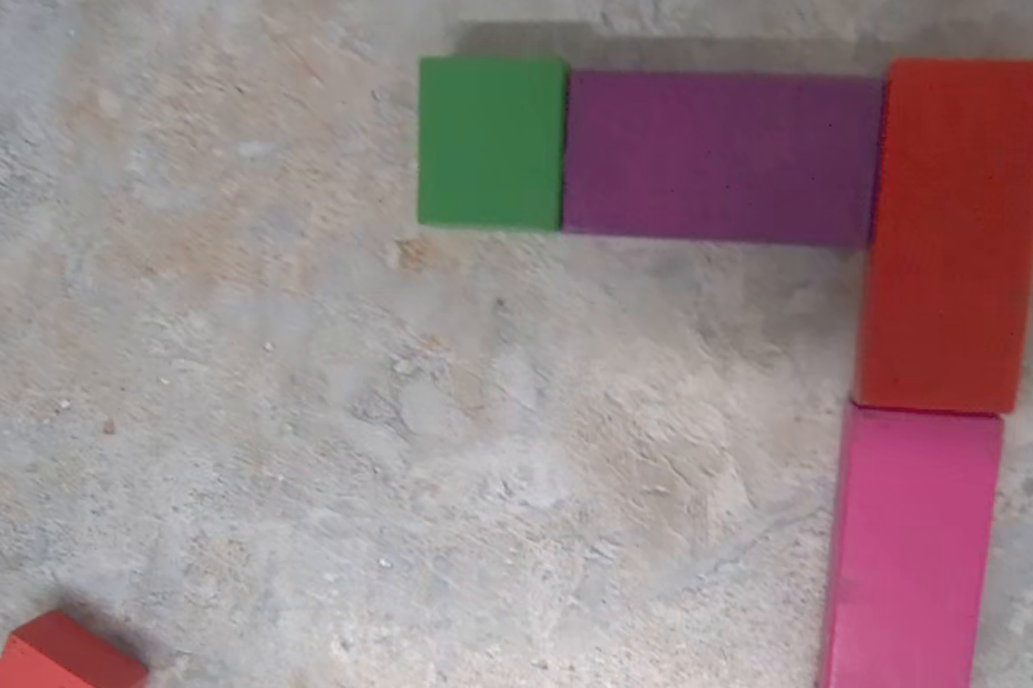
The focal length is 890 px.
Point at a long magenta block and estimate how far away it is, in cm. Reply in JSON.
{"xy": [915, 458], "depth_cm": 17.5}
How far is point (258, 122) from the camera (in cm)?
20.1
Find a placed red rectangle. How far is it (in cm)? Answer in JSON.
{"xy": [967, 112], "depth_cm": 16.3}
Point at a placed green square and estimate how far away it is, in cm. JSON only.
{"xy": [494, 101], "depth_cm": 17.5}
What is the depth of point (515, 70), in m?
0.173
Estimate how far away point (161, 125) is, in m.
0.205
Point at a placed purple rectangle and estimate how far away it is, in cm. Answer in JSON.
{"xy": [704, 155], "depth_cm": 17.2}
